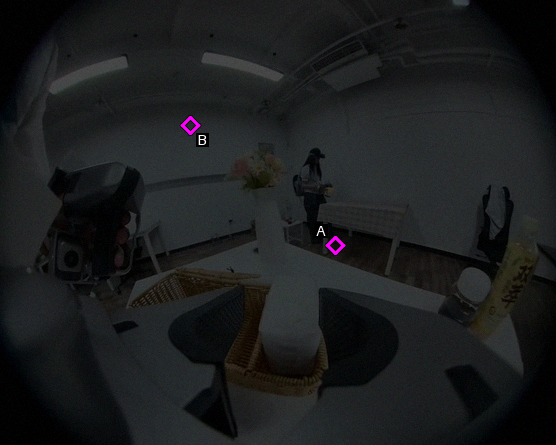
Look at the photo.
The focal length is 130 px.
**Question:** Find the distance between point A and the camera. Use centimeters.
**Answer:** 201

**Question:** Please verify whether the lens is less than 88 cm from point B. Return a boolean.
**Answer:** False

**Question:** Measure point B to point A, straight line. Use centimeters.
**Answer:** 351

